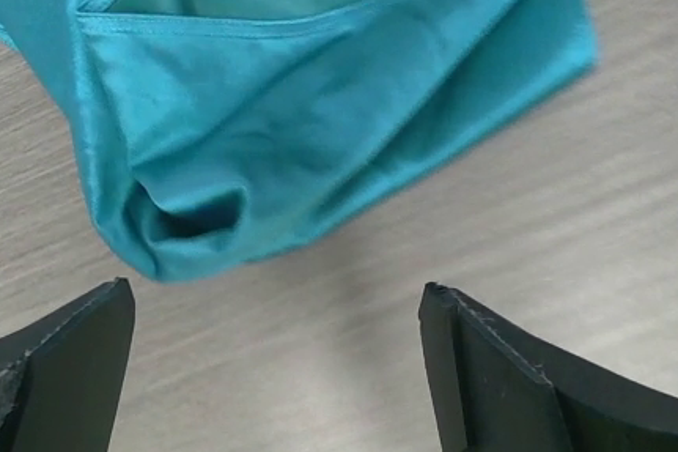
Q: Say whether the arm needs to shift left or right to align with the cloth at x=257, y=65.
A: Left.
Q: how much further does the gripper need to advance to be level with the cloth at x=257, y=65
A: 146 mm ahead.
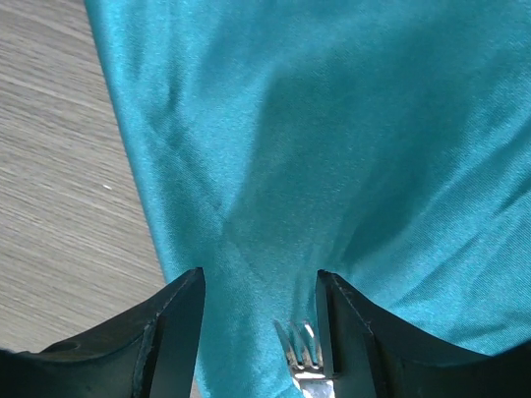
Q: Say whether the arm needs to shift left or right to align with the silver fork at x=311, y=380.
A: Right.
Q: how much further does the gripper need to advance to be level with the cloth at x=387, y=144
A: 31 mm ahead.
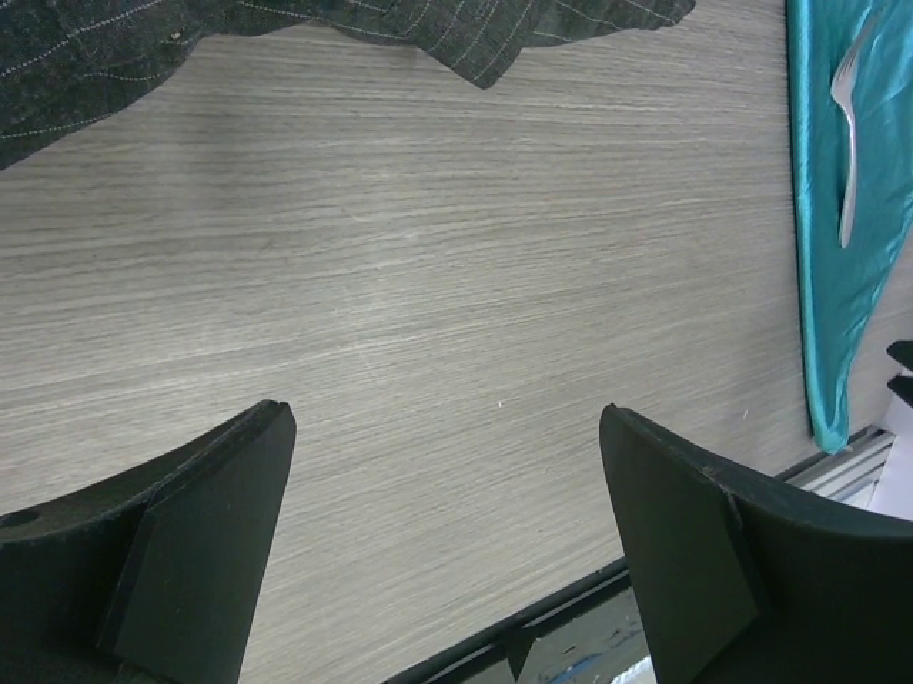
Q: Say whether the arm needs to shift left or right to align with the cloth at x=77, y=57.
A: Left.
Q: how much further does the gripper need to advance to be level with the silver fork at x=845, y=77
A: 305 mm ahead.
